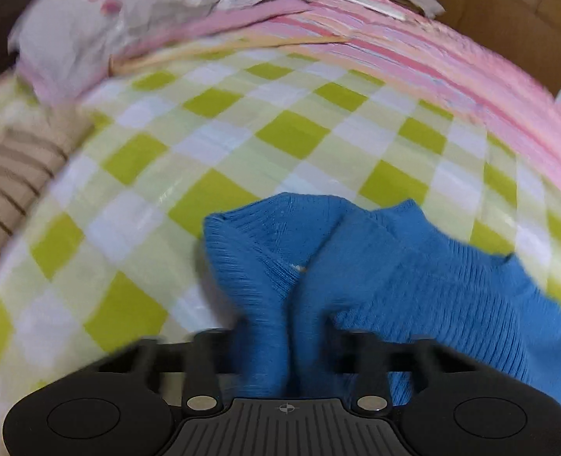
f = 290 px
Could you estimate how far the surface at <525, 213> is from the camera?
The depth is 249 millimetres.
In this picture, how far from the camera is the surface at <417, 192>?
The surface at <417, 192> sits about 248 millimetres away.
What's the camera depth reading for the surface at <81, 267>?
It's 195 millimetres away.
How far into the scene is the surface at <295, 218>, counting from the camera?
It's 171 millimetres away.
